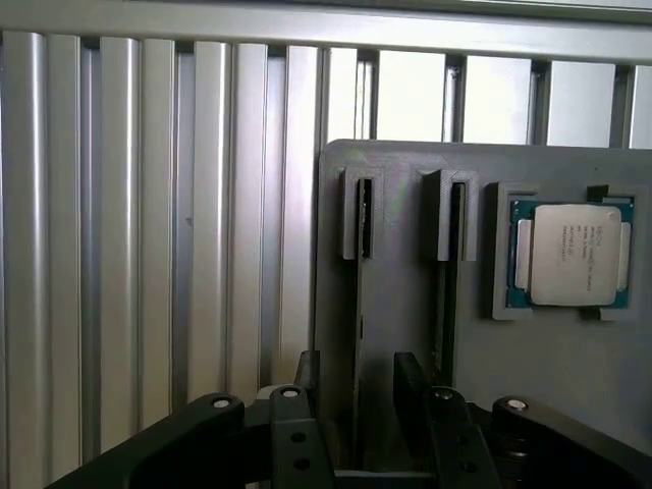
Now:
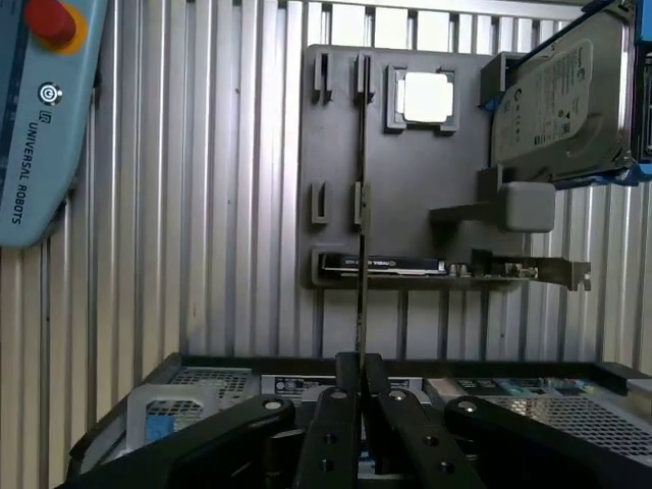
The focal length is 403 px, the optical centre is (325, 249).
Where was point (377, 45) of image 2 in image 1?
[470, 135]
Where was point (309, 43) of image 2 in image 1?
[331, 134]
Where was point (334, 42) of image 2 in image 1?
[382, 131]
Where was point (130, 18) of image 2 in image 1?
out of view
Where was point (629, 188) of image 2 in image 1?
out of view
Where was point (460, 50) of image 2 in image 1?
[635, 139]
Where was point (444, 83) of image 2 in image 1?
[616, 223]
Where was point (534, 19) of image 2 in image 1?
out of view
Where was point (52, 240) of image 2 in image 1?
out of view
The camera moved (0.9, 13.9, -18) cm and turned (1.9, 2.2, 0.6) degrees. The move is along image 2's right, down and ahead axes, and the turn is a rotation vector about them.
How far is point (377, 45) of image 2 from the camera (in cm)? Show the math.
In image 1: (470, 135)
Lens distortion: small
With the camera's turn undone = (470, 135) rotated by (-1.9, -2.2, -0.6) degrees = (450, 149)
Disparity in y = 149 - 45 = 104 px
Pixels from centre = 149 - 249 = -100 px
Depth = (focal length * move down - pixels from centre * move ahead) / disparity = (403 * 13.9 - (-100) * (-18)) / 104 = (5601.7 - 1800) / 104 = 3801.7 / 104 = 36.6 cm
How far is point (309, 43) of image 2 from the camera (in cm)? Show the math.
In image 1: (331, 134)
Lens distortion: small
With the camera's turn undone = (331, 134) rotated by (-1.9, -2.2, -0.6) degrees = (314, 148)
Disparity in y = 148 - 43 = 105 px
Pixels from centre = 148 - 249 = -101 px
Depth = (focal length * move down - pixels from centre * move ahead) / disparity = (403 * 13.9 - (-101) * (-18)) / 105 = (5601.7 - 1818) / 105 = 3783.7 / 105 = 36.0 cm
